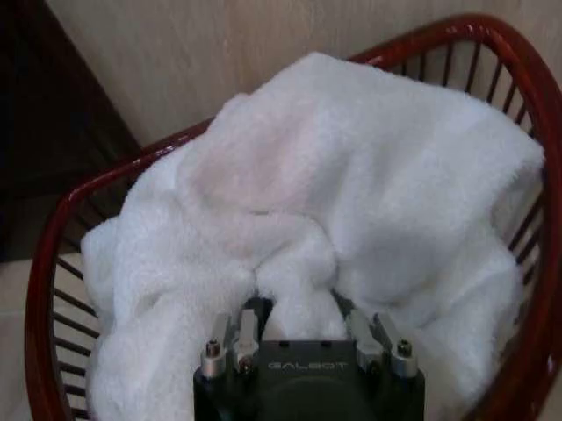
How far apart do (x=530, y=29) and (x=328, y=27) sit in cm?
17.6

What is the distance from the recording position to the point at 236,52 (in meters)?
0.265

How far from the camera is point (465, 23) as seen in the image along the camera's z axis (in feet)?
0.712

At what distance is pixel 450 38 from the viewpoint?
0.735ft

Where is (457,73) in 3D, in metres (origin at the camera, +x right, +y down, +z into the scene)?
(0.152, -0.093, 0.247)

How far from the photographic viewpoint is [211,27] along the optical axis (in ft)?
0.832

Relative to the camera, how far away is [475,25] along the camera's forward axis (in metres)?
0.214

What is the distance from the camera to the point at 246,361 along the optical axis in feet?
0.401

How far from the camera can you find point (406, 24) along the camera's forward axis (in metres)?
0.242

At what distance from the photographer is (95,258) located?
0.235 metres

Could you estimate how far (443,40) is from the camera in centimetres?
22.7

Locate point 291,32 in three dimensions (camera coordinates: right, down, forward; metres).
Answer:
(0.006, -0.123, 0.254)

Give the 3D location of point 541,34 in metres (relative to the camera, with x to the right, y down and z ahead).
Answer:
(0.226, -0.119, 0.249)
